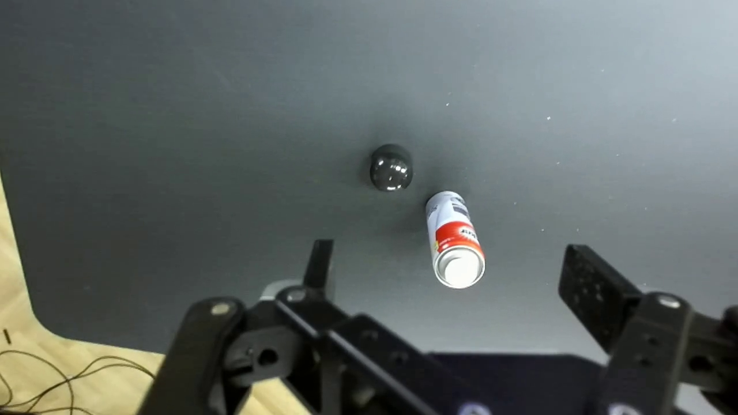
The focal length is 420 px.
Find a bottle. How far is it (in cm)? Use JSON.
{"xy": [455, 233], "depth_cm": 44.6}
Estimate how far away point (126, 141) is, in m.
0.544
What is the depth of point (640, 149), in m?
0.514
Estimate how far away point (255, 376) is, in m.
0.113
